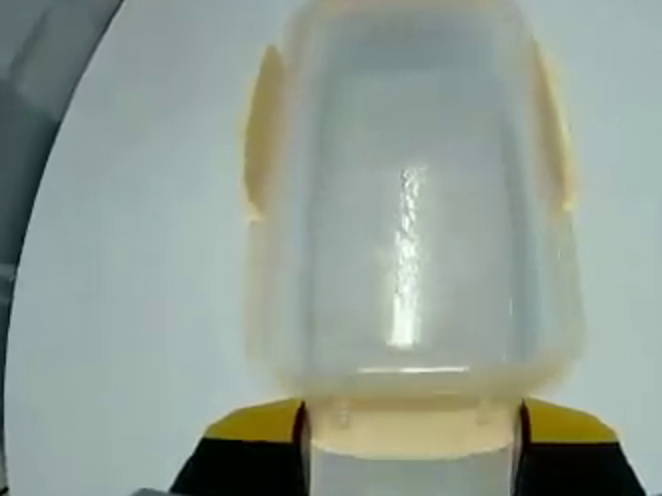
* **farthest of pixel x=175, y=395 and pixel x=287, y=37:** Pixel x=287, y=37.
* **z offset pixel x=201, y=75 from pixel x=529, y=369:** 98 mm.
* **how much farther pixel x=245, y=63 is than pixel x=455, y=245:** 76 mm.
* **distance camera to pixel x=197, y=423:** 198 mm.
